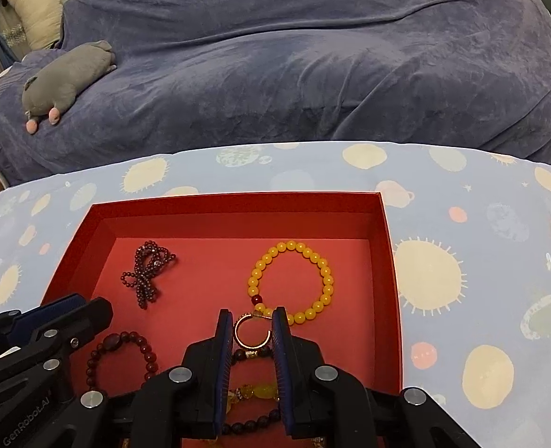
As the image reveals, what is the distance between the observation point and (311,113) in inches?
26.69

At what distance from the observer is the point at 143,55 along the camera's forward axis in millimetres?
963

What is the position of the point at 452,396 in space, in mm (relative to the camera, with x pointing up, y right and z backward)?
(-106, 116, -137)

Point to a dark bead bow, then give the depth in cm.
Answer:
[149, 269], 22.0 cm

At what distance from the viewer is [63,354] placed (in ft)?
0.272

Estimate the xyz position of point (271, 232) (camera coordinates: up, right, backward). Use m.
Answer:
(-0.006, -0.003, -0.229)

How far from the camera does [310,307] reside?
0.631 feet

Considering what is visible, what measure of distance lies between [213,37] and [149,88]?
37.3cm

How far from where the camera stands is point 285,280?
0.209m

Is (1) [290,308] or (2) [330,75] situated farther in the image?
(2) [330,75]

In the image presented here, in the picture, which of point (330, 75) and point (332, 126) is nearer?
point (330, 75)

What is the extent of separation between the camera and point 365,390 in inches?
2.68

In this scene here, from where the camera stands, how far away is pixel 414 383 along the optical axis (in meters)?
0.148

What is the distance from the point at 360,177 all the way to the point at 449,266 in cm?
12.0

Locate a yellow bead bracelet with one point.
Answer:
(293, 281)

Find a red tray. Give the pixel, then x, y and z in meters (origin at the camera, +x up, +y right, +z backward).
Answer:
[241, 209], at (0.011, -0.025, -0.215)

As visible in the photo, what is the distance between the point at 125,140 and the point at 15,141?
540mm

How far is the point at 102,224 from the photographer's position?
0.238 m

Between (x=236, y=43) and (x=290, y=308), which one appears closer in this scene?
(x=290, y=308)

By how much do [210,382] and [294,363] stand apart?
0.087 feet
